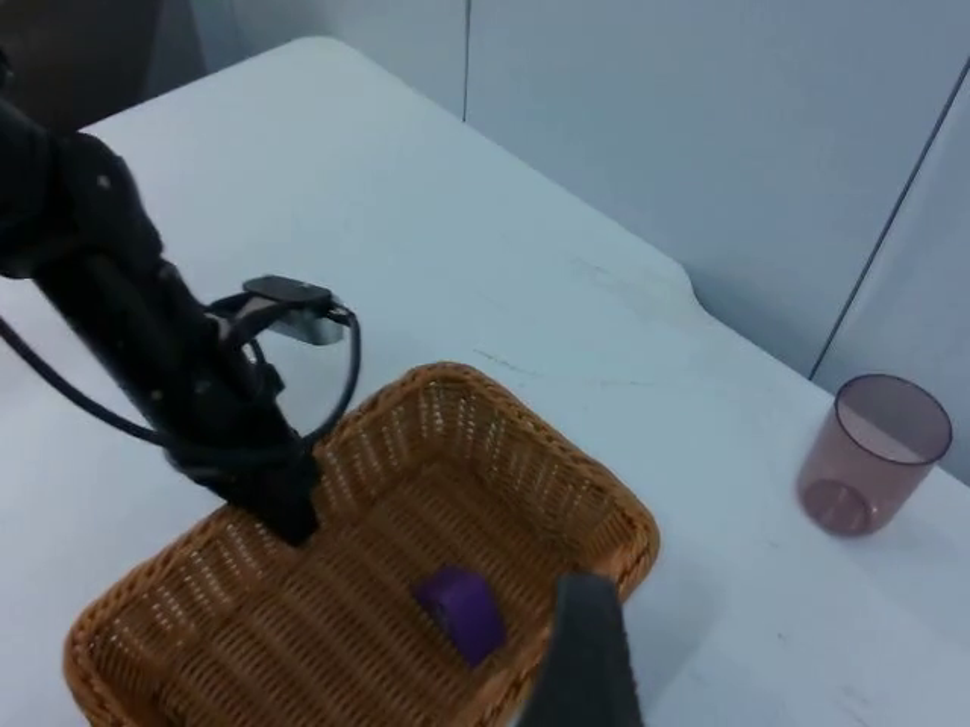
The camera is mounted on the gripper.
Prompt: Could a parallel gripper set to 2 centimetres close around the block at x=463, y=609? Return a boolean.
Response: false

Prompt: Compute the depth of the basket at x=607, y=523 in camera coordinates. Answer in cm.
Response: 56.8 centimetres

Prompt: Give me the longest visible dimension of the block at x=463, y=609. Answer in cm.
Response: 5.8 centimetres

